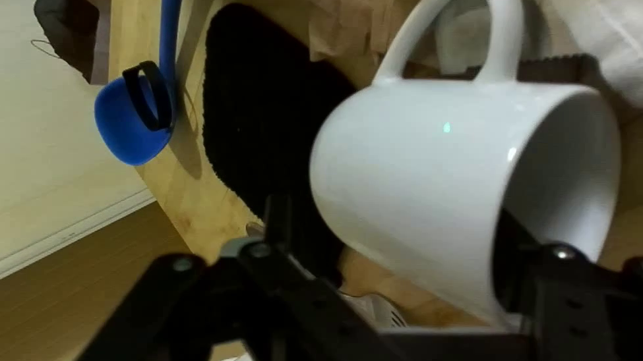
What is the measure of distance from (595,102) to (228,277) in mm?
127

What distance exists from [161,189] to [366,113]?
0.452 m

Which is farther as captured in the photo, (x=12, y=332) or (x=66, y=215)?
(x=66, y=215)

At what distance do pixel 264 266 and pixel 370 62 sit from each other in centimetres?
15.6

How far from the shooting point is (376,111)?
17.5 centimetres

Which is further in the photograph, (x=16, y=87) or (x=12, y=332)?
(x=16, y=87)

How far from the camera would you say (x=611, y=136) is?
17.3 centimetres

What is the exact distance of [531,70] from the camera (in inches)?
7.25

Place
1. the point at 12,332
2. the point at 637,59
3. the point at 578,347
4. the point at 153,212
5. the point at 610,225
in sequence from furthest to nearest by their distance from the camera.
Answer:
1. the point at 153,212
2. the point at 12,332
3. the point at 610,225
4. the point at 637,59
5. the point at 578,347

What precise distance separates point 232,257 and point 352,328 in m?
0.049

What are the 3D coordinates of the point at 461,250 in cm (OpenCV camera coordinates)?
(3.9, 2.0, 14.1)

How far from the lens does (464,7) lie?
0.592 ft

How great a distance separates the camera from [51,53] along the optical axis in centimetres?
206.8

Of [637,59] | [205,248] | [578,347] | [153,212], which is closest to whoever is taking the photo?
[578,347]

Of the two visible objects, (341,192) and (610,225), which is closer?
(341,192)

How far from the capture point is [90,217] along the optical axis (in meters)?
1.801

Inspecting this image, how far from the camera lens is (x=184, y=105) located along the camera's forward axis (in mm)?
430

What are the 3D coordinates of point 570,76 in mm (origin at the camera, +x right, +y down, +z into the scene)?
(90, -38, 182)

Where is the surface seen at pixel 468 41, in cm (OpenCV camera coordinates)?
(5.5, -5.3, 18.6)

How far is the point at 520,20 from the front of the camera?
0.161 meters

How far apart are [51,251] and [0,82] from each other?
789 millimetres

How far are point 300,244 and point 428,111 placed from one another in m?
0.220

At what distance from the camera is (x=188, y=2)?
1.157ft
